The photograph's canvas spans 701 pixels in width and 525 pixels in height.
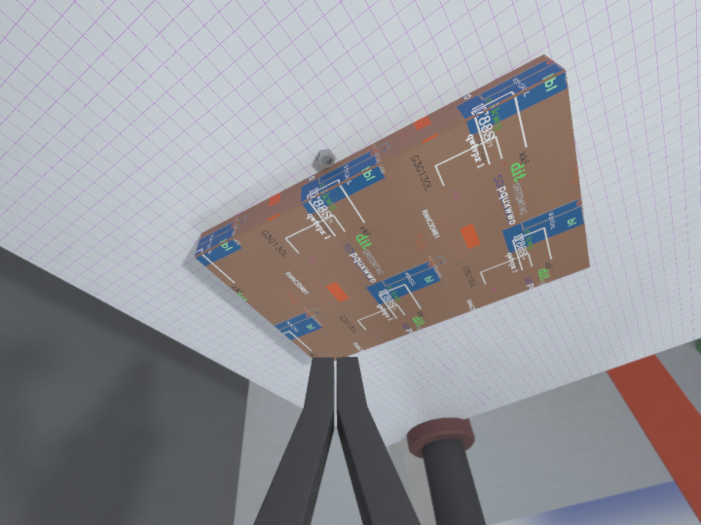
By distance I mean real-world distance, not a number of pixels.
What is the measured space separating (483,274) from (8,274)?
612 mm

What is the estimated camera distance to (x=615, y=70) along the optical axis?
218mm

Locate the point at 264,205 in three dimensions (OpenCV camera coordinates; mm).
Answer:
(-55, -36, 252)

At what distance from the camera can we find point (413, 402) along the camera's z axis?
47.4 centimetres

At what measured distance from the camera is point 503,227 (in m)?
0.26

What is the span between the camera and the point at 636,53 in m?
0.21

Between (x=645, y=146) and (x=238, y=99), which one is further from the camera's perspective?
(x=645, y=146)

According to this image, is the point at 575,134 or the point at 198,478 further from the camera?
the point at 198,478

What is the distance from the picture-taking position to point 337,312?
0.30 metres

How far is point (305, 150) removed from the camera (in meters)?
0.23

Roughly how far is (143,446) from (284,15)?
61.7 centimetres

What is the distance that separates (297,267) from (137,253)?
0.12m

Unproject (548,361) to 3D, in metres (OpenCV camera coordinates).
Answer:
(0.218, 0.109, 0.433)

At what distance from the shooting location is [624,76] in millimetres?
221

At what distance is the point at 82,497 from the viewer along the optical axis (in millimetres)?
487

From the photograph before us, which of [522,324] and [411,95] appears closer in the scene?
[411,95]

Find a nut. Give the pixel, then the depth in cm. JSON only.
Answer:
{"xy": [328, 162], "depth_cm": 23.9}

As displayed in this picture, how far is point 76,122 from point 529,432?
8.869 feet

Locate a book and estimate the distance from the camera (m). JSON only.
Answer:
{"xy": [417, 222], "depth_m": 0.249}
